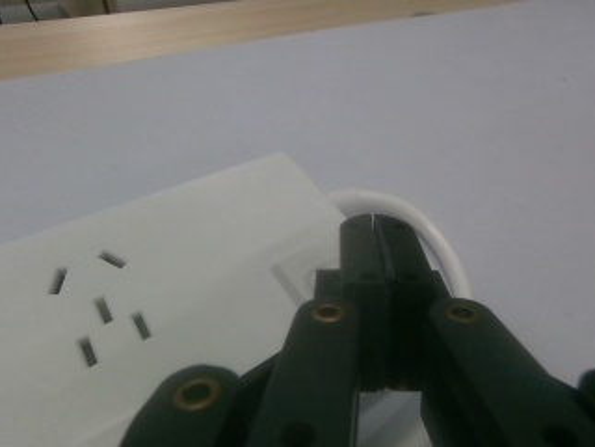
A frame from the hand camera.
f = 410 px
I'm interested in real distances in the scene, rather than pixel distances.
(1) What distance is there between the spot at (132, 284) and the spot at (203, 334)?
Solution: approximately 1.0 in
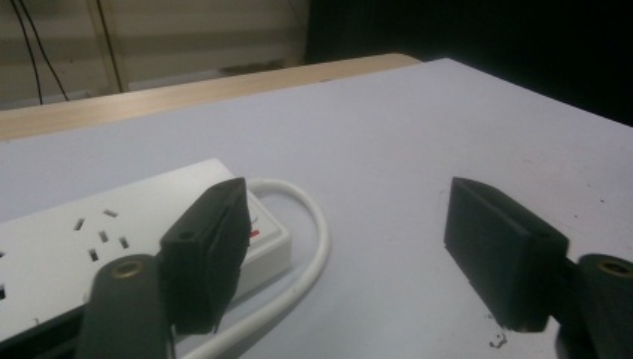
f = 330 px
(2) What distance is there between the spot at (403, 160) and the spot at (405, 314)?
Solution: approximately 5.9 in
